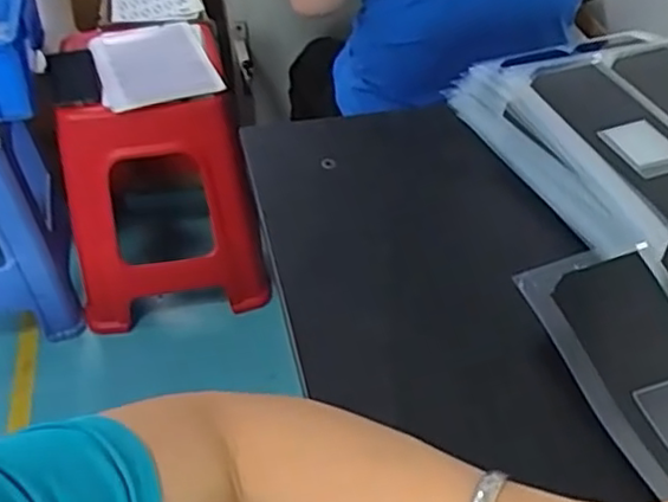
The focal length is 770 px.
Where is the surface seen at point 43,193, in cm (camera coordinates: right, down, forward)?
(-50.8, -10.0, 136.9)

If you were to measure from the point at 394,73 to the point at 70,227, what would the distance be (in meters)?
0.721

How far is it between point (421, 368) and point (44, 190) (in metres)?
0.965

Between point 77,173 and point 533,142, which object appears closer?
point 533,142

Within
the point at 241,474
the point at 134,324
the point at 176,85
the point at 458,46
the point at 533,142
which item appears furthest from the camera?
the point at 134,324

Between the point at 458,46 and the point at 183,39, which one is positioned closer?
the point at 458,46

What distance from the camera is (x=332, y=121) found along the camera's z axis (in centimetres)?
70.1

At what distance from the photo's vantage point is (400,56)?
966 mm

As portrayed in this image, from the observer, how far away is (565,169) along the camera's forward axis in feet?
2.048

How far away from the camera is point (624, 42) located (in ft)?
2.464

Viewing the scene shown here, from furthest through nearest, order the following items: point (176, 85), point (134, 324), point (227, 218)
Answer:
point (134, 324) > point (227, 218) > point (176, 85)

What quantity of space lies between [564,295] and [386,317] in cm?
15.4

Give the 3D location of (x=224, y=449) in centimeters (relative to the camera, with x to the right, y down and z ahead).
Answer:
(-5.7, 10.3, 40.6)

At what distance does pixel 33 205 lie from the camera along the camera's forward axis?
4.518 ft

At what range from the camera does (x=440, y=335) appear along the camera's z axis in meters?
0.623

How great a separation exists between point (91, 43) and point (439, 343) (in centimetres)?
93.2

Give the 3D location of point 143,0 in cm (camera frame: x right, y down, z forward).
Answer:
(-39.2, -51.5, 160.5)

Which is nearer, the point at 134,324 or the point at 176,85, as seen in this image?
the point at 176,85

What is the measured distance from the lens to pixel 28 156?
4.269ft

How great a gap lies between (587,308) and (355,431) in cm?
21.2

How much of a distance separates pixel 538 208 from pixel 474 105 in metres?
0.129

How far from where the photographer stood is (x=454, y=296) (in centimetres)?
63.9

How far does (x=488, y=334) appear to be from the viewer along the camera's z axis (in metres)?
0.619
